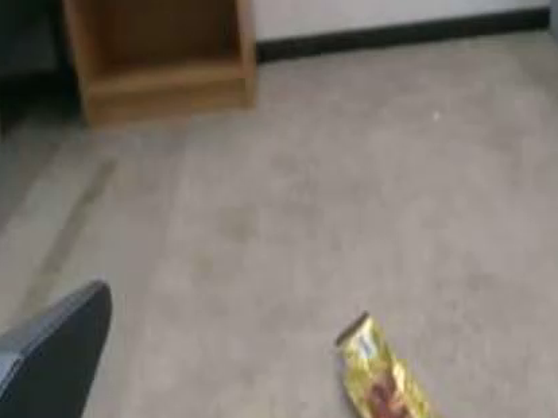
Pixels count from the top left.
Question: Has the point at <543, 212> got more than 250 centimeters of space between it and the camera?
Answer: No.

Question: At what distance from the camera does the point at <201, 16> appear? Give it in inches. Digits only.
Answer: 70.9

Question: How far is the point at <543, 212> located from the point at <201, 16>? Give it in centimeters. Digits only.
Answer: 106.8

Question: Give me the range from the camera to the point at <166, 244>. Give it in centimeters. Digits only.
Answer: 108.3

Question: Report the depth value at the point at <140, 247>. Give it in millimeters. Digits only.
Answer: 1085

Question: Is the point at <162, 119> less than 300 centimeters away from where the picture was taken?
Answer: Yes.

